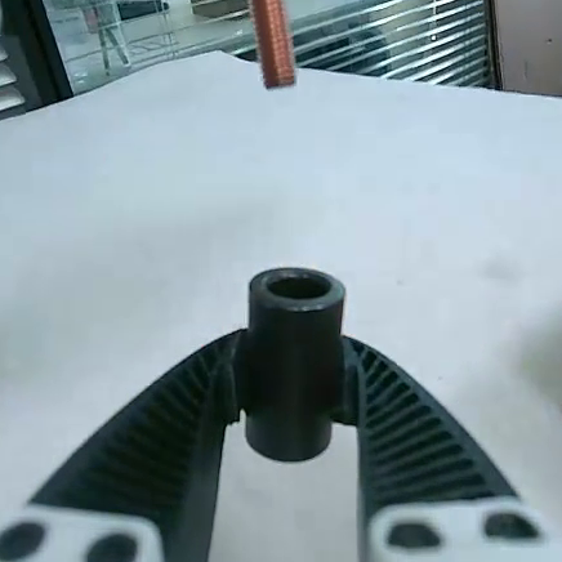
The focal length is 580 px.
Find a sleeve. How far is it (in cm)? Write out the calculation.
Location: (294, 355)
Endpoints: (292, 268), (292, 462)
Span in the image = 462 - 268 = 194 px
Real span ≈ 3.9 cm
Distance from the camera = focal length × real span / span in the image = 580 × 3.9 / 194 = 11.7 cm
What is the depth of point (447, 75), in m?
0.924
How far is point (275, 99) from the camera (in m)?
0.504
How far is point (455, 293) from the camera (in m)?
0.240
